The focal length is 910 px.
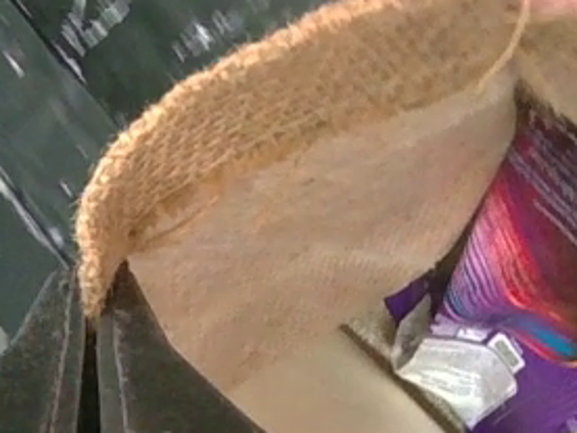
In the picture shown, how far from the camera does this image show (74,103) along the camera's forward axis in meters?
0.40

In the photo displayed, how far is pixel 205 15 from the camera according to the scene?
37.6cm

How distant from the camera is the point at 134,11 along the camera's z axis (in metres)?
0.39

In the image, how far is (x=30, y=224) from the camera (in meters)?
0.42

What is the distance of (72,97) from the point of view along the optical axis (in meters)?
0.40

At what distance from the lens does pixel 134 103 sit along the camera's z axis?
39.2 cm

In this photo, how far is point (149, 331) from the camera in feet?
0.37

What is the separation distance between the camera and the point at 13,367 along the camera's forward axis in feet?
0.32

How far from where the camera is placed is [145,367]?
9.9 cm
